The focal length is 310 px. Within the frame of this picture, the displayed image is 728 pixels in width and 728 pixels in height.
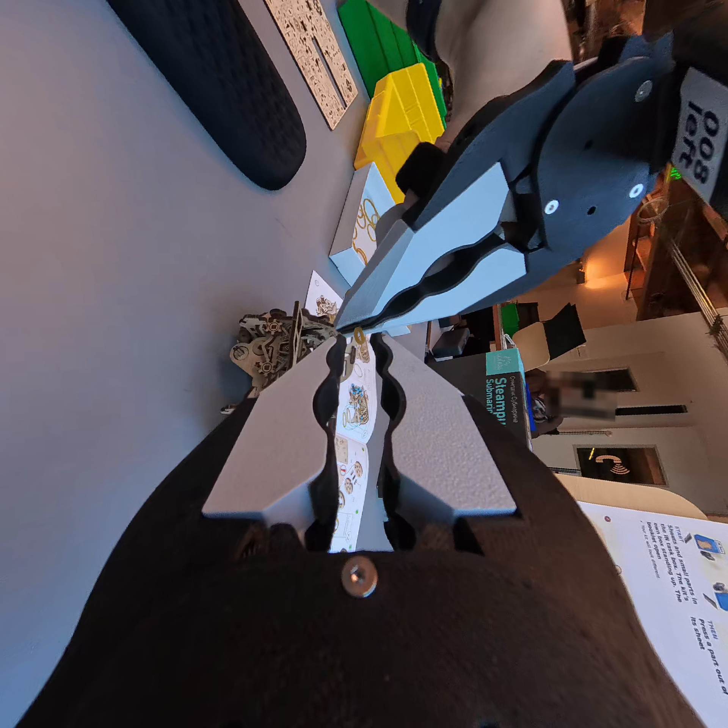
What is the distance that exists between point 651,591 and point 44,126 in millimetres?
630

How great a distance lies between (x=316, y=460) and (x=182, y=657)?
0.129ft

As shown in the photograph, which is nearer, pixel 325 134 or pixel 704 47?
pixel 704 47

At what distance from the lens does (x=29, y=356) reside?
0.137 meters

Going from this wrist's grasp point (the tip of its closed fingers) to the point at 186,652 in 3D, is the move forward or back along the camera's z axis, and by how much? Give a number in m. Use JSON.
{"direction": "back", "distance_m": 0.111}

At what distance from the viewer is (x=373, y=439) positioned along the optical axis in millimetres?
384

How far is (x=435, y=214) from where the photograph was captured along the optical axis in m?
0.127

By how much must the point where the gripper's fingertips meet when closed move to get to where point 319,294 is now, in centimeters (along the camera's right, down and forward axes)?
(-4.6, -6.3, 17.9)

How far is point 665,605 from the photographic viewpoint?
0.327 meters

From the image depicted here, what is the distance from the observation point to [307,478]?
7.0 centimetres

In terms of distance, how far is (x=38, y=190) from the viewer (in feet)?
0.484

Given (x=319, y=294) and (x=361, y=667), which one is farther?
(x=319, y=294)

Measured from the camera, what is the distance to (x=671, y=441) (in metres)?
3.572

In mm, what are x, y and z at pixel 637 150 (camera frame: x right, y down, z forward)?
(113, -88, 126)

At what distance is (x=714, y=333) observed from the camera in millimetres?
3829

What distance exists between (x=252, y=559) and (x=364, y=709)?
0.026 m

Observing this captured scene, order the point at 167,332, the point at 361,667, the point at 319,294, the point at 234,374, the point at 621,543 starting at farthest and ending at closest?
the point at 621,543 > the point at 319,294 > the point at 234,374 > the point at 167,332 > the point at 361,667

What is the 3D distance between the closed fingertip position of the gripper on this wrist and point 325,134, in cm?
37.3

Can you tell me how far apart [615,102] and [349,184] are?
370 millimetres

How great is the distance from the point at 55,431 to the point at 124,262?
0.315ft

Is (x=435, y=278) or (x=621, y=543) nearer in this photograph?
(x=435, y=278)

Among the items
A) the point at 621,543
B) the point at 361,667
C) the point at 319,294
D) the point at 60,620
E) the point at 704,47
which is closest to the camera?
the point at 361,667

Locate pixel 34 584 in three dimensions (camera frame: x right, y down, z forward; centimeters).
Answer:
(-13.8, 9.2, 12.8)

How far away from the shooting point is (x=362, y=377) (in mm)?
371

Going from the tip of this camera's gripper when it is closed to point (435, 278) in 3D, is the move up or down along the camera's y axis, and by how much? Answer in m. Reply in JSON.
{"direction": "up", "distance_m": 0.033}

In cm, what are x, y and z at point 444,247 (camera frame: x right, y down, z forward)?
(3.6, -5.3, 13.8)

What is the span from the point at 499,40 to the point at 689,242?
6.737m
